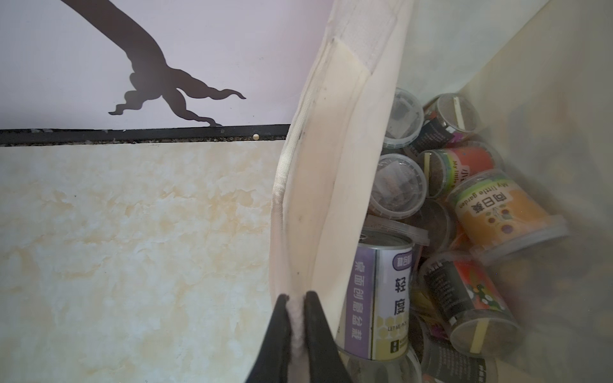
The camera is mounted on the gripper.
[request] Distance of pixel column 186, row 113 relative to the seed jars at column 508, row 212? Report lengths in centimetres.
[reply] 46.5 cm.
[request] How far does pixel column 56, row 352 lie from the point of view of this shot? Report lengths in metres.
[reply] 0.315 m.
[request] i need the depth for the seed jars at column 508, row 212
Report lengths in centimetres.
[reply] 18.6 cm.
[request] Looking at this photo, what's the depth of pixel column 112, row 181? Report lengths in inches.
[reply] 15.3 in.
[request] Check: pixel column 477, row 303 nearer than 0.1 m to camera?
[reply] No.
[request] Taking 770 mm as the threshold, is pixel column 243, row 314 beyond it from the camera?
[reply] No.
